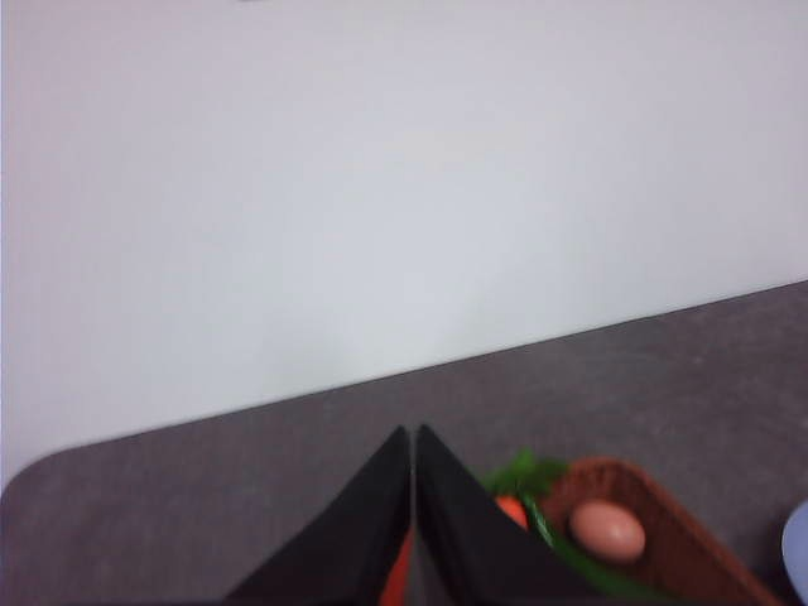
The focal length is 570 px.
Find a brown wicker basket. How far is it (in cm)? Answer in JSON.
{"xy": [683, 562], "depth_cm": 43.3}
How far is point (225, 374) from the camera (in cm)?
73.6
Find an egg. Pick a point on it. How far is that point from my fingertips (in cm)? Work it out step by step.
Where the fingertips would meet: at (418, 441), depth ≈ 12.3 cm
Egg: at (604, 527), depth ≈ 46.3 cm
Forward = object depth - fingertip depth = 46.3 - 12.3 = 34.0 cm
Right of the fingertips ≈ 15.2 cm
Down from the fingertips ≈ 15.0 cm
Total distance = sqrt(forward^2 + right^2 + down^2) = sqrt(34.0^2 + 15.2^2 + 15.0^2) = 40.2 cm
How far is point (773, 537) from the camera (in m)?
0.494
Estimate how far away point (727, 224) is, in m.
0.854
